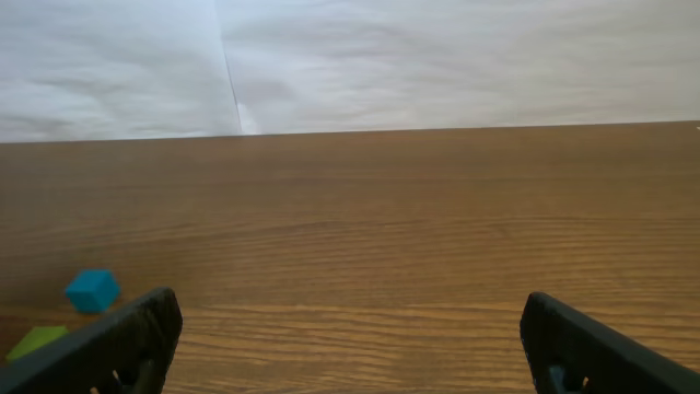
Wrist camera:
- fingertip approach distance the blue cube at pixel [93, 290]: 15.8 centimeters
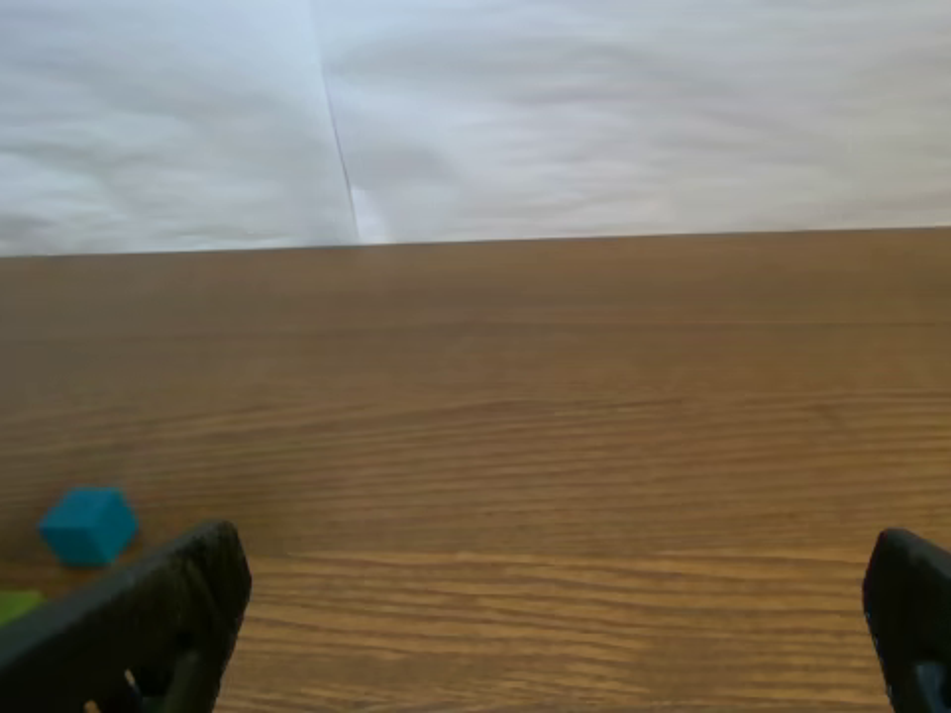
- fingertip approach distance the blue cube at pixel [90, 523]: 15.9 centimeters
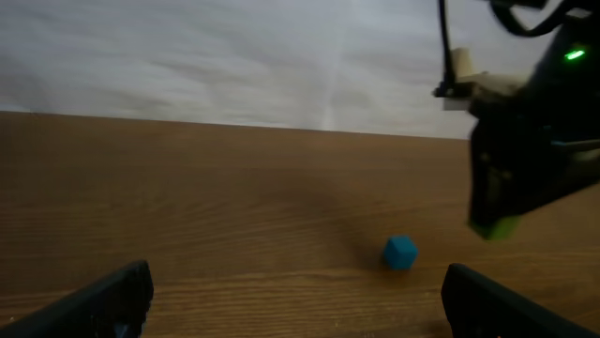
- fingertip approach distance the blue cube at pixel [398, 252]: 20.1 centimeters
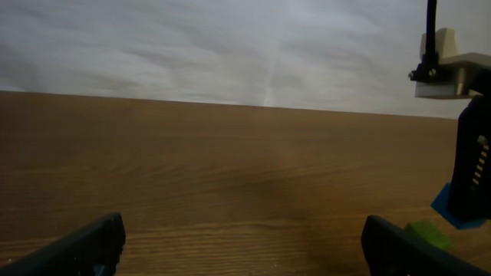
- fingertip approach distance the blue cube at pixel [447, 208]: 9.7 centimeters
